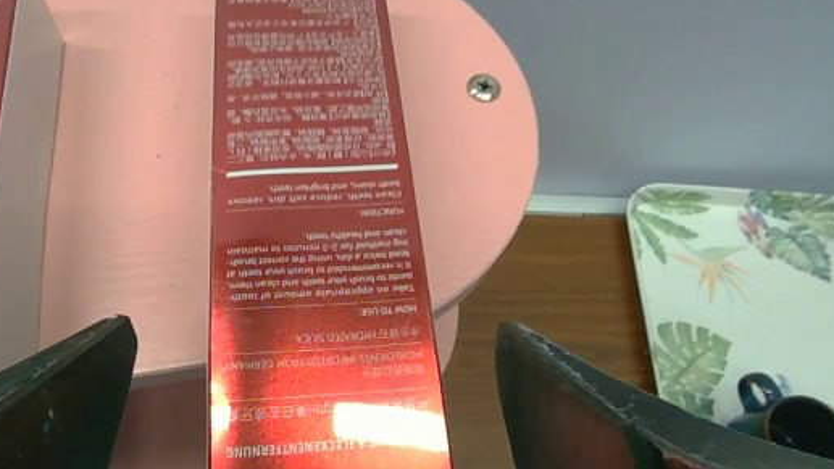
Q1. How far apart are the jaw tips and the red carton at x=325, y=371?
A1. 0.4in.

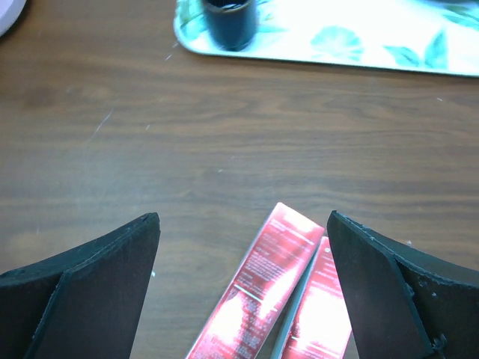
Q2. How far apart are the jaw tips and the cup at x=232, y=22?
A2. 10.0in.

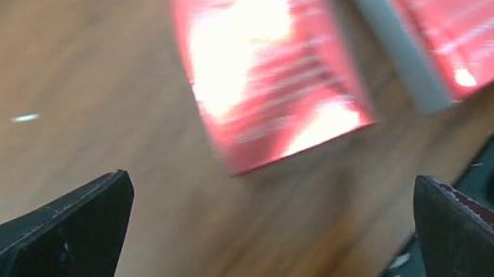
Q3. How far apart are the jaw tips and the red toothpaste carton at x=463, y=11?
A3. 3.9in.

